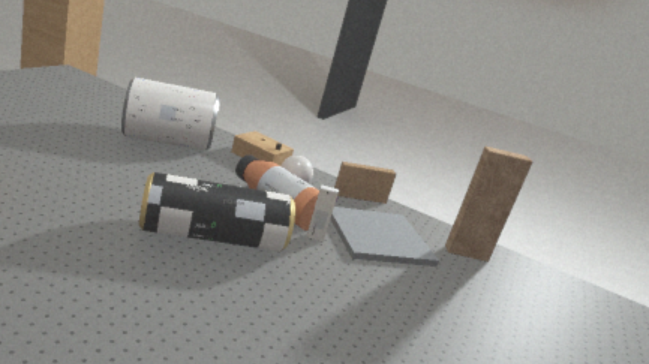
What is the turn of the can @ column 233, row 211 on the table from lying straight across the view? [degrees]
10

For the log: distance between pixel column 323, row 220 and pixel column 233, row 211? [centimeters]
11

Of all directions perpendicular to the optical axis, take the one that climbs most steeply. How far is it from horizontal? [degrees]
68

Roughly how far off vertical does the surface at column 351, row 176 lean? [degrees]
1

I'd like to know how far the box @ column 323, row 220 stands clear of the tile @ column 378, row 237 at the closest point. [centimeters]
2

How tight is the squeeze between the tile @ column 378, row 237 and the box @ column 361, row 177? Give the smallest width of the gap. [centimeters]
4

